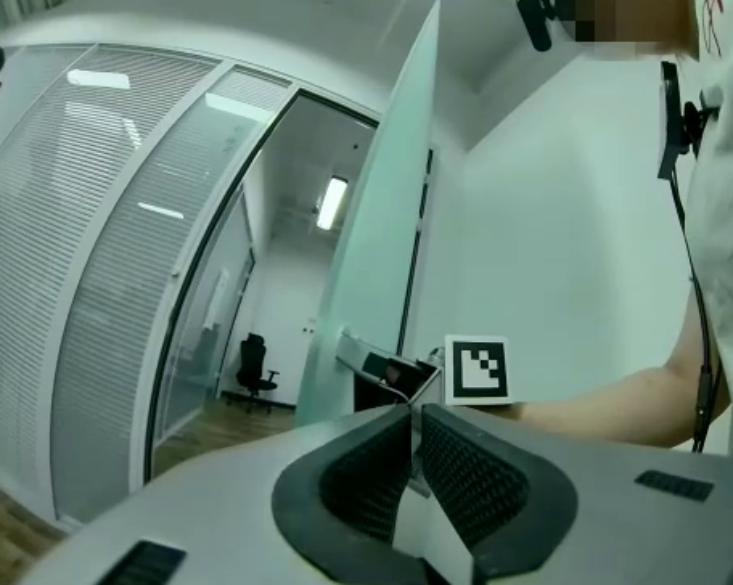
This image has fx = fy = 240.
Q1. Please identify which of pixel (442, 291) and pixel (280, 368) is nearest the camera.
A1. pixel (442, 291)

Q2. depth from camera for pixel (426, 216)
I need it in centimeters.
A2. 113.8

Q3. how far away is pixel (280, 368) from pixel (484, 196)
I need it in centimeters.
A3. 372.9

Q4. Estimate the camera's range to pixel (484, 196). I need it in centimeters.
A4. 108.5

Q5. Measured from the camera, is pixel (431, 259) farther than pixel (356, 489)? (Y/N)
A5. Y

